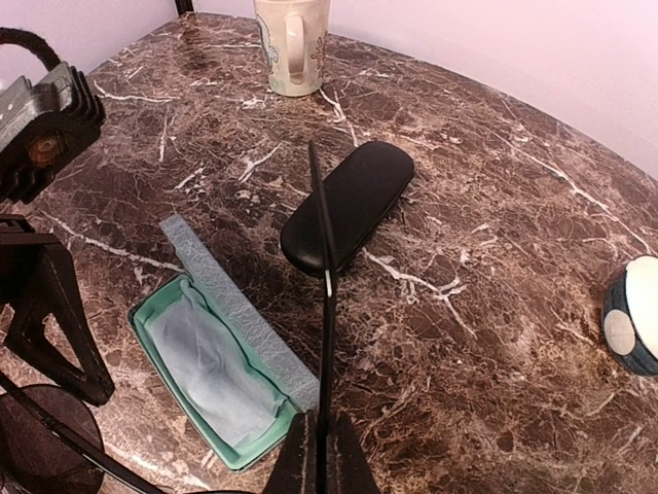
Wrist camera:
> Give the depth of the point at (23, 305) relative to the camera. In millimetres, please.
Roughly 136 millimetres.
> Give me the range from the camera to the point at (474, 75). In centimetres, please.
Roughly 49.6 centimetres.
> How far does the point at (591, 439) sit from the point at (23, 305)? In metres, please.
Roughly 0.421 metres.
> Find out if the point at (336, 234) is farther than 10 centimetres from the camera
Yes.
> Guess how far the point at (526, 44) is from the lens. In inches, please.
Roughly 15.9 inches.
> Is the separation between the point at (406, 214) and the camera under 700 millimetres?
Yes.
